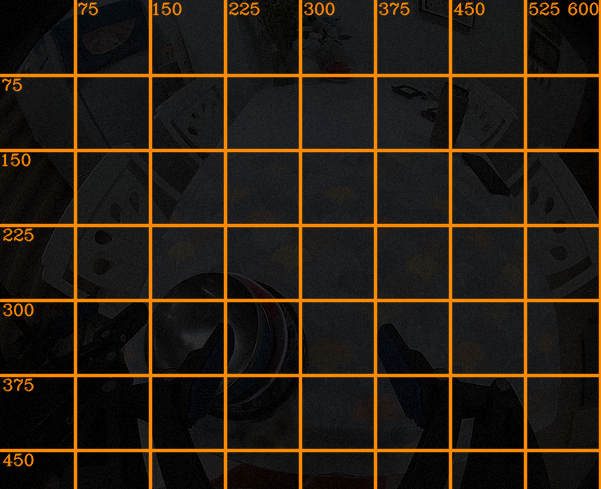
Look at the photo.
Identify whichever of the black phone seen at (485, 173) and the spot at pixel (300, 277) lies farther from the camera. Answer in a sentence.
That would be the black phone seen at (485, 173).
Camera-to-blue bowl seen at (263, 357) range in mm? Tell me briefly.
Roughly 166mm from the viewpoint.
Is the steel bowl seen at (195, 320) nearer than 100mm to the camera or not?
Nope.
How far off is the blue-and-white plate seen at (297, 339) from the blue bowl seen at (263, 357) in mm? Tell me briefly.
Just about 90mm.
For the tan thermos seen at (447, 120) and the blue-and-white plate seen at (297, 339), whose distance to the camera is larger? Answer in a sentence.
The tan thermos is more distant.
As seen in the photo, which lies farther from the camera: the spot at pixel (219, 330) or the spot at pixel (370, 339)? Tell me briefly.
The spot at pixel (370, 339), I'd say.
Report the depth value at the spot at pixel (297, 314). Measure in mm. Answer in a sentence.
It's roughly 291mm from the lens.
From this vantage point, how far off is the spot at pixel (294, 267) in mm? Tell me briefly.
Depth: 324mm.
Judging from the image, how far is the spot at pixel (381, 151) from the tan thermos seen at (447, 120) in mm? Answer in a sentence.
I get 199mm.
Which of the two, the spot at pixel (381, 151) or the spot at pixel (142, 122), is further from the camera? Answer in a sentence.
That's the spot at pixel (142, 122).
